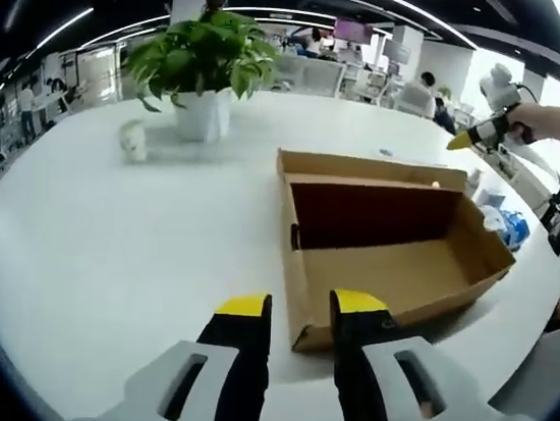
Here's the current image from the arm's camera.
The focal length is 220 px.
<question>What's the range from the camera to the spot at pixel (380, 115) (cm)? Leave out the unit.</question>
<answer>82</answer>
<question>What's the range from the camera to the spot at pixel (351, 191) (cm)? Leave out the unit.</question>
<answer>24</answer>
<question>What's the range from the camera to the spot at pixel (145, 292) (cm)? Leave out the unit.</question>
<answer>21</answer>
